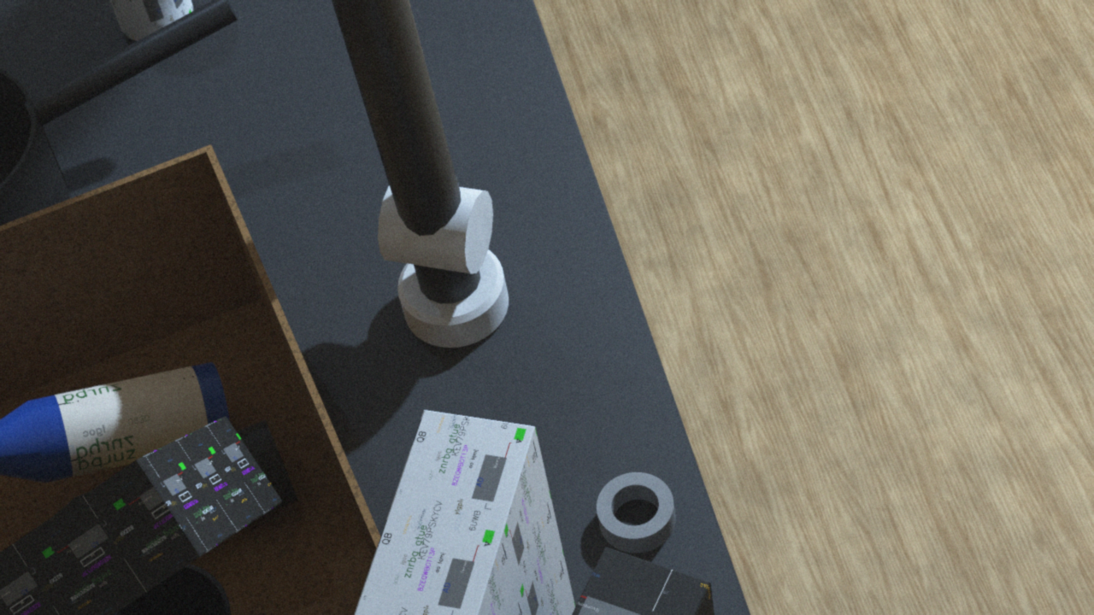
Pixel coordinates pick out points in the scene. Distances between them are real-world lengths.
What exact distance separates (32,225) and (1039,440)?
1.131m

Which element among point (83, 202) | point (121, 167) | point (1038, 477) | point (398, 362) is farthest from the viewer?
point (1038, 477)

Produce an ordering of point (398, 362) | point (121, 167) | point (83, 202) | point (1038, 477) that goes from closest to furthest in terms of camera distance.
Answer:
1. point (83, 202)
2. point (398, 362)
3. point (121, 167)
4. point (1038, 477)

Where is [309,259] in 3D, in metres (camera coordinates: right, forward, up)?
(-0.179, 1.577, 0.037)

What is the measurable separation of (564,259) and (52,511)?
0.411 metres

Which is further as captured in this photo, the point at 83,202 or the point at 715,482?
the point at 715,482

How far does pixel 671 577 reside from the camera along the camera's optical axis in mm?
1134

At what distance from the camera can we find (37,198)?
1.574 meters

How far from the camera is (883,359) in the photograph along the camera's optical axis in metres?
2.211

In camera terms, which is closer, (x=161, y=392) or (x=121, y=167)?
(x=161, y=392)

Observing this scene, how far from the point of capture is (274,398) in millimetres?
1499

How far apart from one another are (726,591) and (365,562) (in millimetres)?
244

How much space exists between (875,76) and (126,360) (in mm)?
1192

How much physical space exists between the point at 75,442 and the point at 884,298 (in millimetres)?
1106

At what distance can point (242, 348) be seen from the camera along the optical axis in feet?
5.019

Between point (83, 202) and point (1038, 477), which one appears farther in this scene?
point (1038, 477)

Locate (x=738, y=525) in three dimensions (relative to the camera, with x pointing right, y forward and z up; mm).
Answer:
(194, 2111, -221)

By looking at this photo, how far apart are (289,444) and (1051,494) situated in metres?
0.928

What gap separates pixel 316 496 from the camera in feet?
4.740

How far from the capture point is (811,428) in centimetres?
217.0

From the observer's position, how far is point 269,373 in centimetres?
151.3

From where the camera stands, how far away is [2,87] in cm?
161.9

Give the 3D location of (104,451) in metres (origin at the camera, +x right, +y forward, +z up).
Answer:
(-0.297, 1.401, -0.097)
